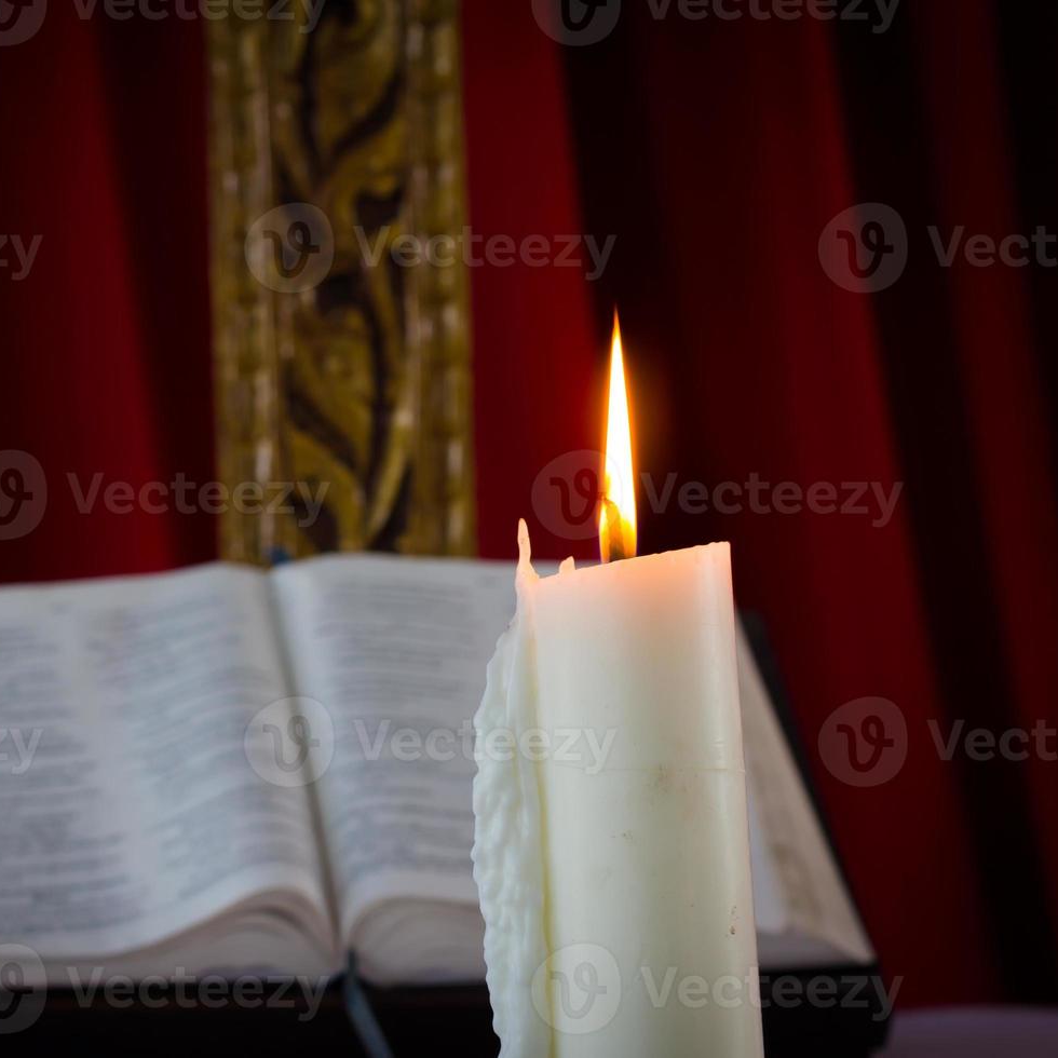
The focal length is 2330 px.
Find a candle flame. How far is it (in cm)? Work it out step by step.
Position in the image: (616, 465)
Edges: (613, 313), (616, 557)
Size in pixels = sqrt((616 - 613)^2 + (557 - 313)^2) = 244 px
True size: about 4.3 cm
Depth = focal length * true size / size in pixels = 2330 * 4.3 / 244 = 41.1 cm
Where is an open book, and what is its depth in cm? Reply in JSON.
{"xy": [194, 777], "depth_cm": 67.4}
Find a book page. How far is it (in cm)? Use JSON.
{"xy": [70, 760], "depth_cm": 68.4}
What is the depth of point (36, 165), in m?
1.006
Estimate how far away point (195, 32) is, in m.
0.996
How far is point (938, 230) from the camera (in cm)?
100.8
